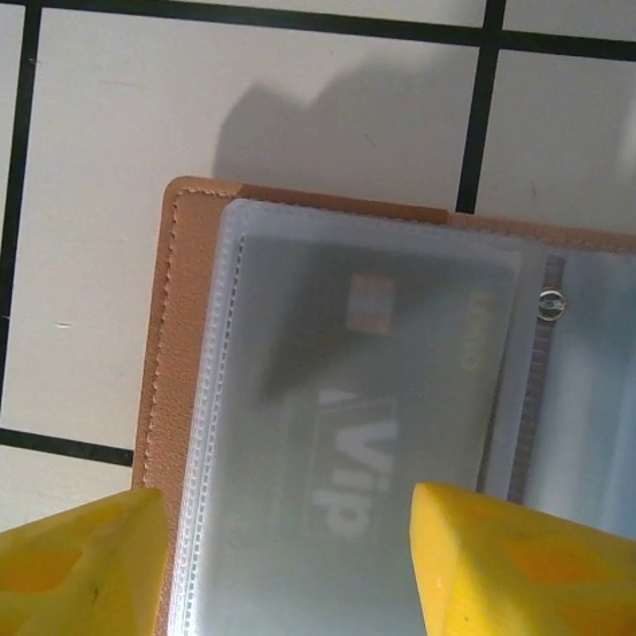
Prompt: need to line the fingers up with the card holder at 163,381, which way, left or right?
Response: left

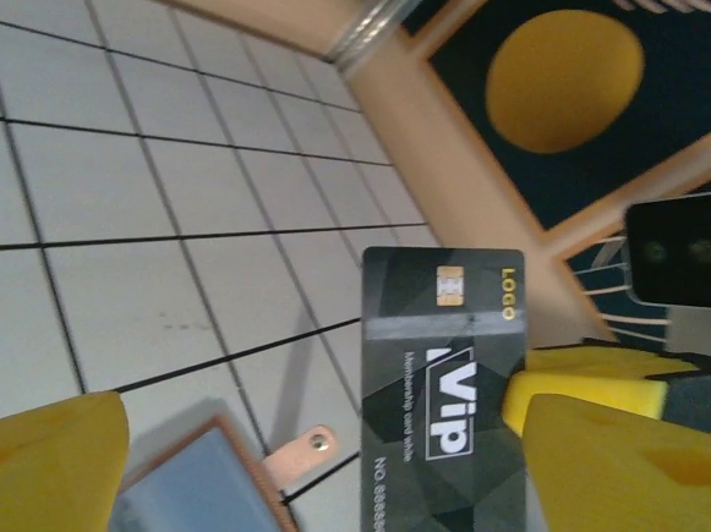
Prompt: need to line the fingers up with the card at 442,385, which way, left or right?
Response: right

